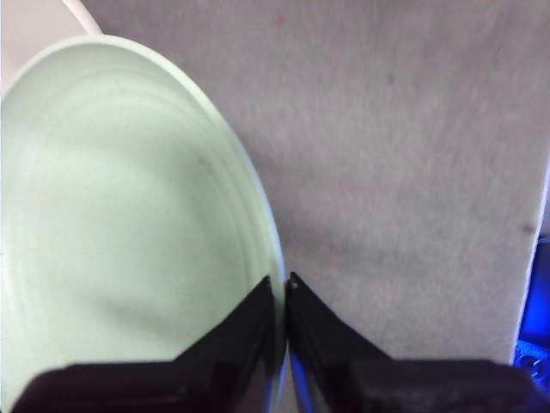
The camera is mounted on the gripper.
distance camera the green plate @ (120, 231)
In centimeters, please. 17.4
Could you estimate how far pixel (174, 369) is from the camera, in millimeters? 56
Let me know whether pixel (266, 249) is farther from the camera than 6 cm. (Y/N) Y
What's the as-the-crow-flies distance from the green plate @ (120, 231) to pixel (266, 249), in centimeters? 7.9
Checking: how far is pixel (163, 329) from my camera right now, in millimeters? 168
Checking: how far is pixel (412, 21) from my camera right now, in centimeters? 34.9
